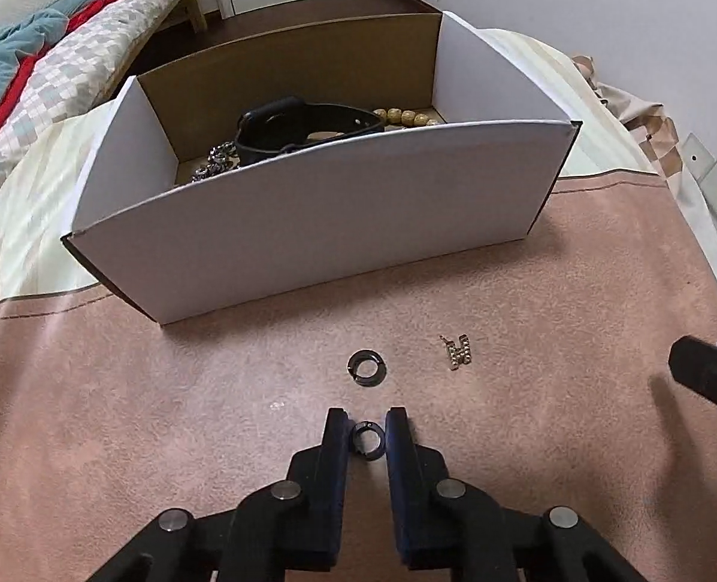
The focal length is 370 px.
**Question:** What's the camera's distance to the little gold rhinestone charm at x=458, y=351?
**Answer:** About 137 mm.

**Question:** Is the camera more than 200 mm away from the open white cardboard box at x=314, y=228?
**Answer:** No

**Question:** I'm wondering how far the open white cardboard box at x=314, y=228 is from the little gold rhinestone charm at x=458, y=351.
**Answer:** Straight line: 71 mm.

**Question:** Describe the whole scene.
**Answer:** A black two-fingered gripper is positioned around a small dark ring on a pinkish-brown surface, with another dark ring and a small sparkly H-shaped piece nearby. Behind them is an open white box holding a black strap, tan beads and a shiny metallic item. Patterned, blue and red fabrics are visible in the background.

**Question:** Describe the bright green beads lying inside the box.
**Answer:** The round beads visible in the box are tan or yellowish-brown, not bright green.

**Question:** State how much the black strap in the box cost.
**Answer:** Can't tell from the photo.

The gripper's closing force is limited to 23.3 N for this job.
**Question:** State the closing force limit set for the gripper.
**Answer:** The gripper's closing force limit is 23.3 N.

